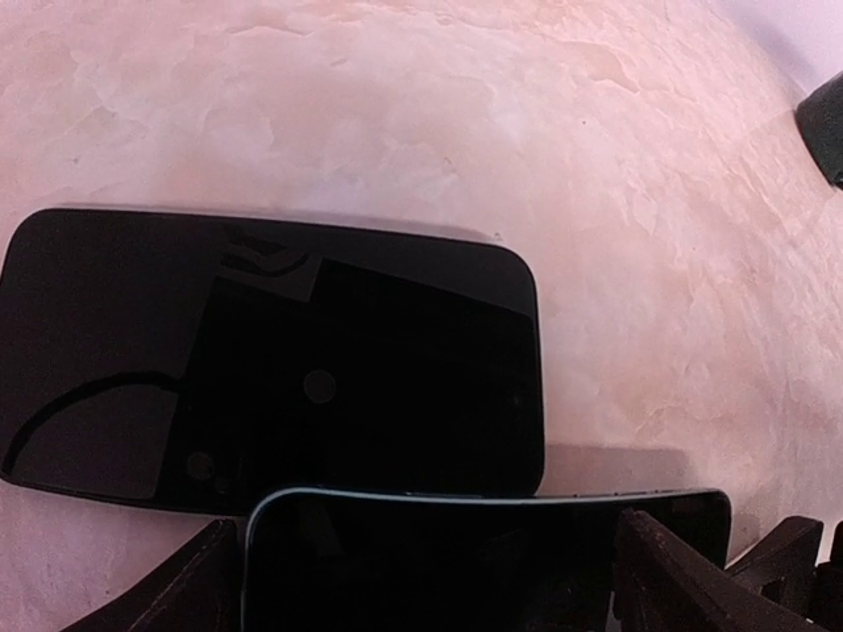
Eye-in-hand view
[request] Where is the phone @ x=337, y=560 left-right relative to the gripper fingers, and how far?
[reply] left by 1.9 cm
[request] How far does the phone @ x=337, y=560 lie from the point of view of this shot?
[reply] 8.7 cm
